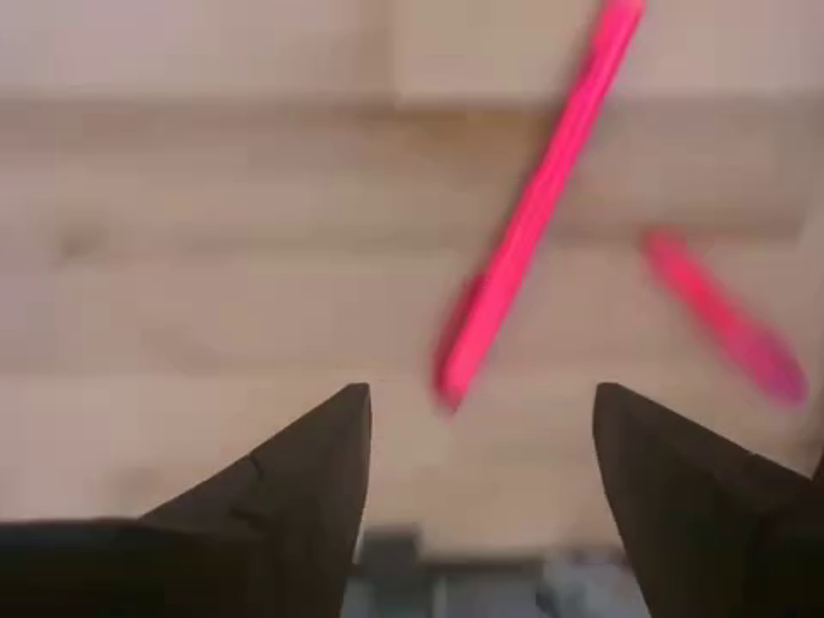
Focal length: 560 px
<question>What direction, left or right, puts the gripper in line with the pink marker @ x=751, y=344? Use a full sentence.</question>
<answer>The pink marker @ x=751, y=344 is positioned to the gripper's right.</answer>
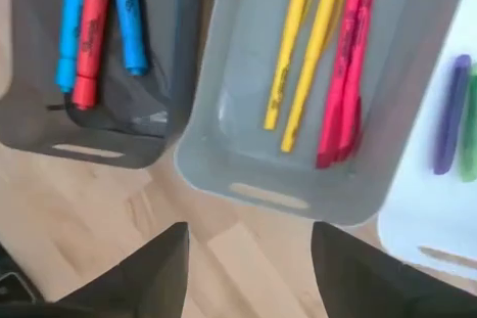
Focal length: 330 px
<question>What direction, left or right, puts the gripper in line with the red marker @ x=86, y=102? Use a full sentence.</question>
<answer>The red marker @ x=86, y=102 is positioned to the gripper's left.</answer>
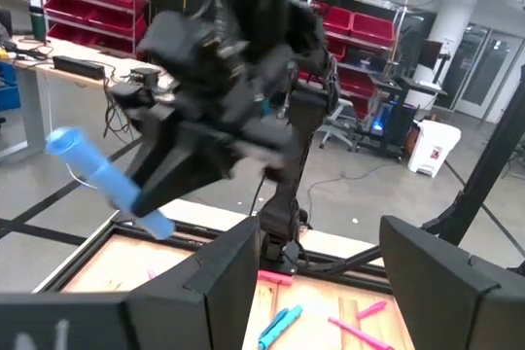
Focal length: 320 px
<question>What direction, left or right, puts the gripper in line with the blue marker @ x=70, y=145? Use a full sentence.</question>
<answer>The blue marker @ x=70, y=145 is positioned to the gripper's left.</answer>
